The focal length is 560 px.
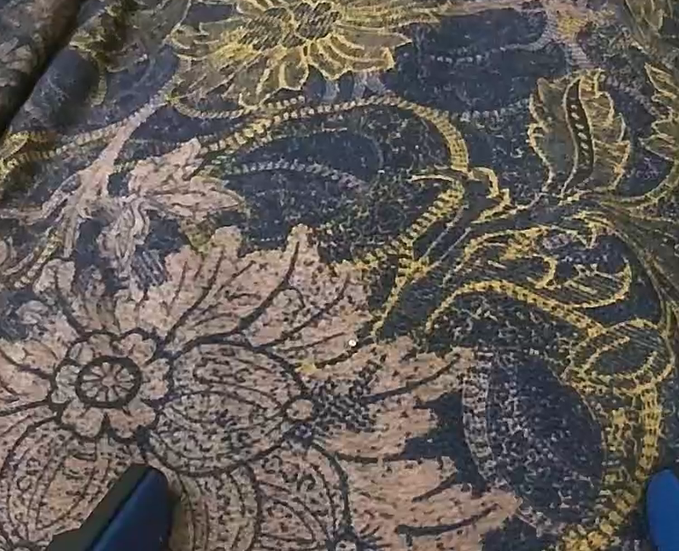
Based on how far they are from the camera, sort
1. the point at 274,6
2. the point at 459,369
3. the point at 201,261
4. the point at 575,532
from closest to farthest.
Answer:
the point at 575,532, the point at 459,369, the point at 201,261, the point at 274,6

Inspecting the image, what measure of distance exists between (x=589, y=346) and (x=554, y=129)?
72 mm

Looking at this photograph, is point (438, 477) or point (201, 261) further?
point (201, 261)

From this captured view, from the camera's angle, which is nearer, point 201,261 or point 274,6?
point 201,261

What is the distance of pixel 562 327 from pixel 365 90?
0.319 ft

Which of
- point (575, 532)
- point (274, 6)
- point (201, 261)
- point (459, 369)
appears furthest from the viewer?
point (274, 6)

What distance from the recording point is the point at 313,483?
0.104 m

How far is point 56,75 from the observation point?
7.88 inches

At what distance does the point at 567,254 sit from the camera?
0.418ft

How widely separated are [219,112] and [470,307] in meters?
0.108

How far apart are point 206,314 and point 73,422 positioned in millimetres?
41

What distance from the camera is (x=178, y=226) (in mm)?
149

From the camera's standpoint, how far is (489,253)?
0.131 m

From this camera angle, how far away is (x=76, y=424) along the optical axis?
11.6 cm

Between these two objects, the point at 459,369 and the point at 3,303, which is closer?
the point at 459,369

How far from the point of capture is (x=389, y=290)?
12.8 cm

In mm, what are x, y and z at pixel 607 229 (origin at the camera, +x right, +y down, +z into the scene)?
(68, -13, 130)

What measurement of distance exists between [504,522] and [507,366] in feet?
0.110

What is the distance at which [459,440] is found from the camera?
105 millimetres

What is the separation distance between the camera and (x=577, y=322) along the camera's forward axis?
0.116 meters

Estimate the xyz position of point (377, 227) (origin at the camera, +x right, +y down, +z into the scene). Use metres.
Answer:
(0.010, -0.012, 0.140)

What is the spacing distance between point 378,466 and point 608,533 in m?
0.047

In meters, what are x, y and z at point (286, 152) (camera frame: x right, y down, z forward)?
(-0.016, -0.036, 0.160)
